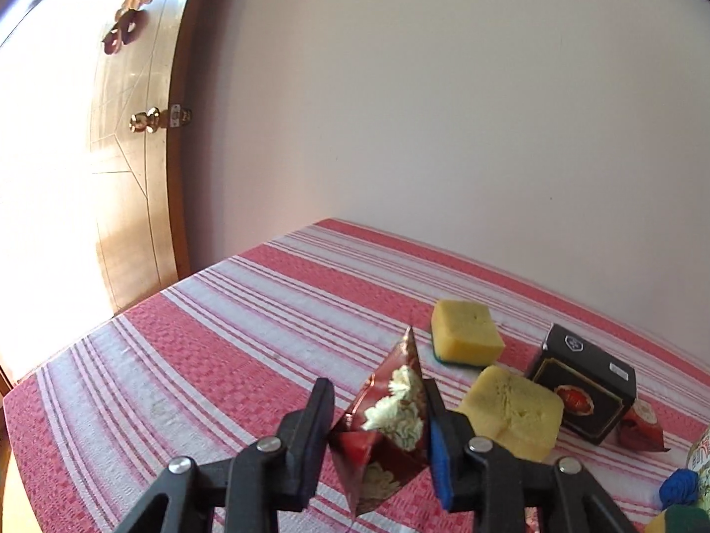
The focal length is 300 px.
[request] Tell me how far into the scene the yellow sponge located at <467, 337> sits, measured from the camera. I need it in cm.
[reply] 23.2 centimetres
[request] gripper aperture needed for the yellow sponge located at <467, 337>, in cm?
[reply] 6.0 centimetres
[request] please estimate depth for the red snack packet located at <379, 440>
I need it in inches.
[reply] 3.4 inches
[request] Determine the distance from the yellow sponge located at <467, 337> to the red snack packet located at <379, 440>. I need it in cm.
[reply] 16.3 centimetres
